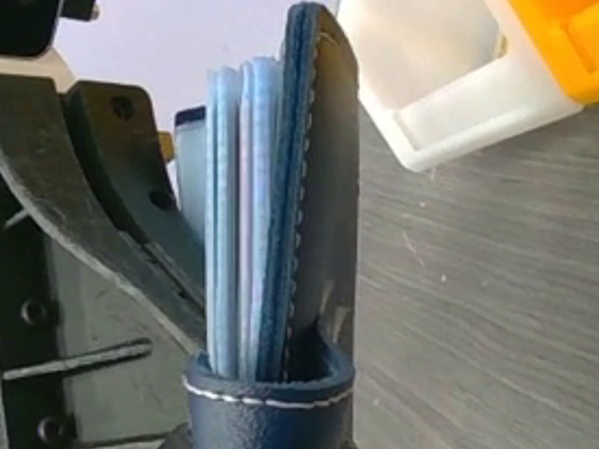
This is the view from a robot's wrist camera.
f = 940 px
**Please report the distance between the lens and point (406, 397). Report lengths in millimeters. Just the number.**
439

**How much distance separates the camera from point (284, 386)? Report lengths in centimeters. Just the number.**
10.6

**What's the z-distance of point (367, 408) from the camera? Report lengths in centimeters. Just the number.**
47.1

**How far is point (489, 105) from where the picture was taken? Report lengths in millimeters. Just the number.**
367

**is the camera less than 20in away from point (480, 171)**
Yes

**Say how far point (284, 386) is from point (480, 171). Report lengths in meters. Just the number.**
0.344

